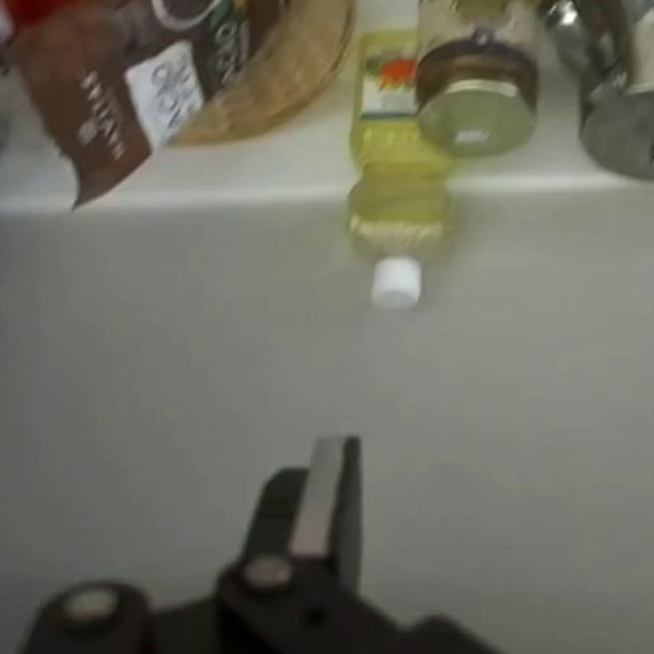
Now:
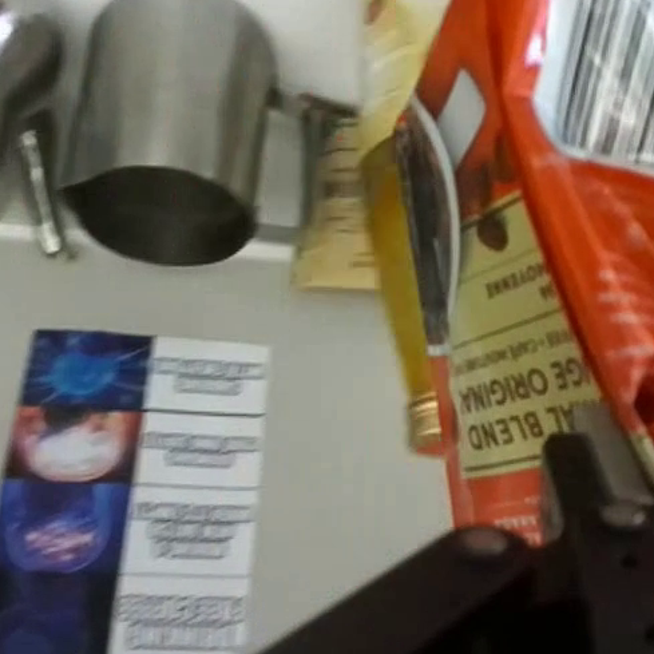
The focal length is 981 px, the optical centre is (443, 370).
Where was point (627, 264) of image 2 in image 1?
out of view
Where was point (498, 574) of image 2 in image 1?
on the gripper
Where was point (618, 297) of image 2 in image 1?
out of view
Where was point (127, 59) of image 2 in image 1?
out of view
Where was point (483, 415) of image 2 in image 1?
out of view
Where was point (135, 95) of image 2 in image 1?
out of view
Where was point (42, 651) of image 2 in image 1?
out of view
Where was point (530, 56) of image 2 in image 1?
out of view
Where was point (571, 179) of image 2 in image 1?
out of view
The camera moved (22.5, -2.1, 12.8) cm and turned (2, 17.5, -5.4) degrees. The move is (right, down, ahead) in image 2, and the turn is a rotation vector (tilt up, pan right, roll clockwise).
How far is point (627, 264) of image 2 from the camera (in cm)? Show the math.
In image 1: out of view, so can't triangulate
Depth ≈ 15.3 cm
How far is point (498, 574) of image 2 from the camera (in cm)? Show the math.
In image 1: it moves with the camera, so can't triangulate
Depth ≈ 11.4 cm
